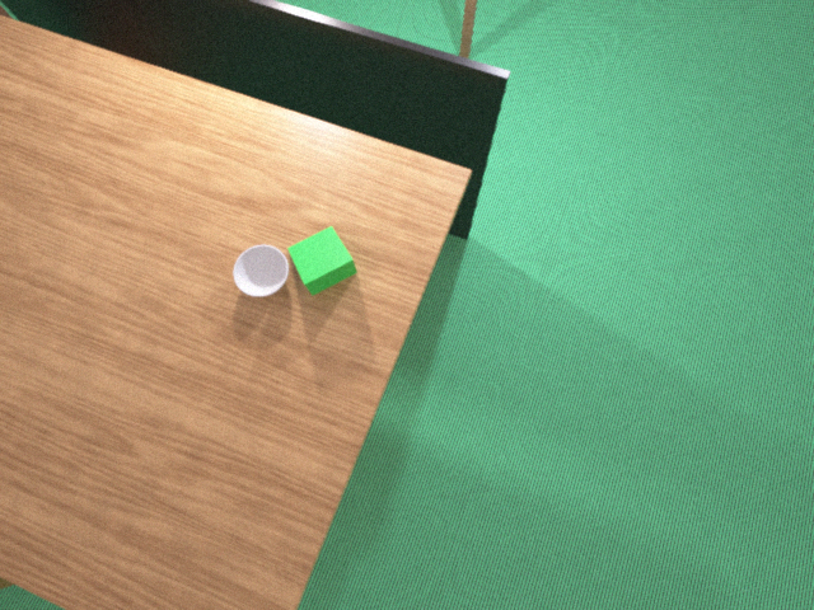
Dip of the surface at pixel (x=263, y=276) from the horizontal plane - 0 degrees
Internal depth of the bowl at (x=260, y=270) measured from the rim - 0.037 meters
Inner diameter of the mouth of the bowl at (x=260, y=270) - 0.113 meters
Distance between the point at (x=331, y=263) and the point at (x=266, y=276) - 0.169 meters
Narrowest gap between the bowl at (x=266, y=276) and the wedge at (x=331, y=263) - 0.014 meters
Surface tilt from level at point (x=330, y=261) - 31 degrees
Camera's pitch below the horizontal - 74 degrees
